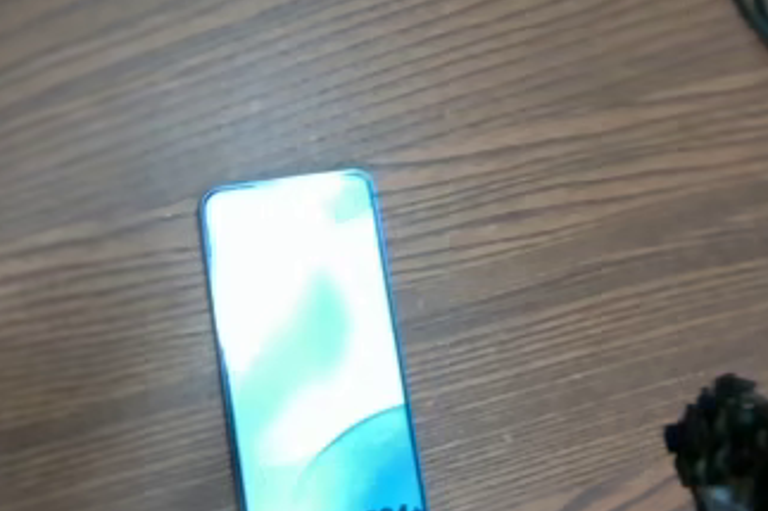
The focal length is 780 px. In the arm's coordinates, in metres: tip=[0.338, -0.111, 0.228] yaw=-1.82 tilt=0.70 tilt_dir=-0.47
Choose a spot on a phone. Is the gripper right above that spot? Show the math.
Phone: at (305, 329)
Going straight down, the gripper lands at: (194, 356)
Gap right in the picture ~ 0.047 m
Gap up in the picture ~ 0.012 m
Picture right, in the arm's axes = (cos(yaw), sin(yaw)) = (cos(-1.82), sin(-1.82)) = (-0.247, -0.969)
Picture up, in the arm's axes = (-sin(yaw), cos(yaw)) = (0.969, -0.247)
Move = gap right * picture right + gap up * picture up = 0.047 * (-0.247, -0.969) + 0.012 * (0.969, -0.247) = (0.000, -0.049) m
Goal = tip + move = (0.338, -0.111) + (0.000, -0.049) = (0.338, -0.160) m
Length of the move = sqrt(0.000**2 + (-0.049)**2) = 0.049 m
Lined up (within 0.02 m)? 0.049 >= 0.02, so no
